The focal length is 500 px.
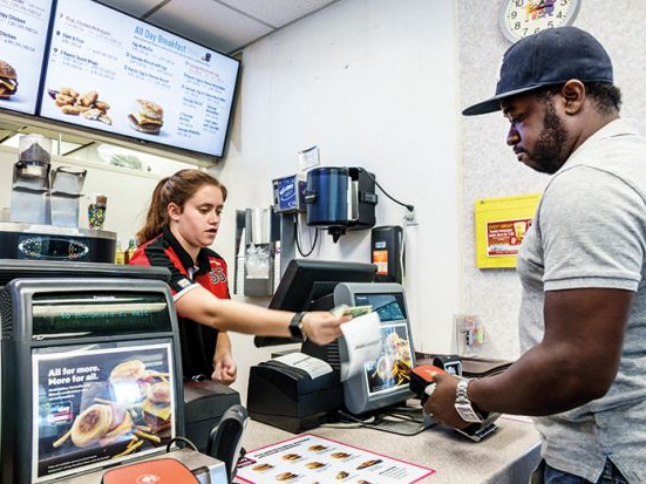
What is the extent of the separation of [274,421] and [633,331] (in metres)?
0.97

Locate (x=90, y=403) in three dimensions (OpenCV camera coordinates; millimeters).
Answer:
(-350, 244, 753)

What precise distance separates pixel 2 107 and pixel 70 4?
66 cm

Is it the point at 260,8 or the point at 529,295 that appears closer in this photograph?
the point at 529,295

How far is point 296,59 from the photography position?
10.2ft

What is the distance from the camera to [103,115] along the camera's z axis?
288 cm

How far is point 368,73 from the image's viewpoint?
2.69m

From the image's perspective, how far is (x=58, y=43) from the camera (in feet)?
8.69

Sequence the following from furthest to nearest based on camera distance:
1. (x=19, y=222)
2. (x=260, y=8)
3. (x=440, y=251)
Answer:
(x=260, y=8) → (x=440, y=251) → (x=19, y=222)

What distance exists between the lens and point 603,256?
0.79 metres

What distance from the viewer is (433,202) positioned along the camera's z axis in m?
2.36

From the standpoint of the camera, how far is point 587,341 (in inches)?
31.7

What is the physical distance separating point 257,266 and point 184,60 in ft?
4.53

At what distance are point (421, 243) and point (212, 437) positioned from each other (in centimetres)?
176

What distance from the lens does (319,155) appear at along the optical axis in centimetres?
289

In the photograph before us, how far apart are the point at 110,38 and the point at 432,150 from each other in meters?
1.93

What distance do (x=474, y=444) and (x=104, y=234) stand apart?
68.1 inches

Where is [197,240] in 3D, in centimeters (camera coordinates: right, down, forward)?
(-47, 0, 186)

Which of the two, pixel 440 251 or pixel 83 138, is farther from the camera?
pixel 83 138

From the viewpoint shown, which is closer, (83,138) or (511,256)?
(511,256)

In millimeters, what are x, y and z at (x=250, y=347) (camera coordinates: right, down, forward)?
(-461, 671, 3155)

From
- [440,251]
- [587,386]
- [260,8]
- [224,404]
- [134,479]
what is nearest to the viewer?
[134,479]

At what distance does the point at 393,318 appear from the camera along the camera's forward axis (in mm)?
1618
